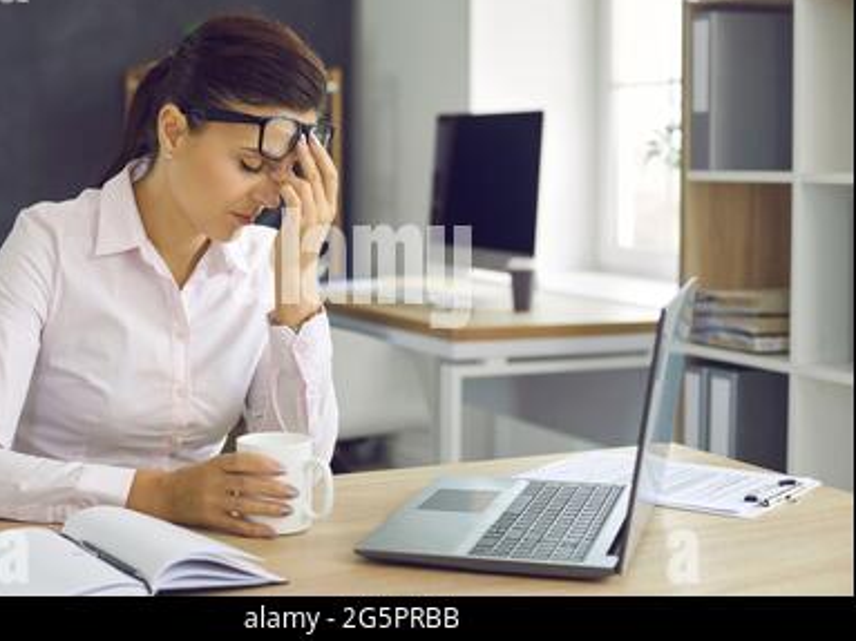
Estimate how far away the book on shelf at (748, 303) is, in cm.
262.3
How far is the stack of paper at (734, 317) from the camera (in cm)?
261.5
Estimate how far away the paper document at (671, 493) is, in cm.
156.7
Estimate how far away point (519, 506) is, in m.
1.285
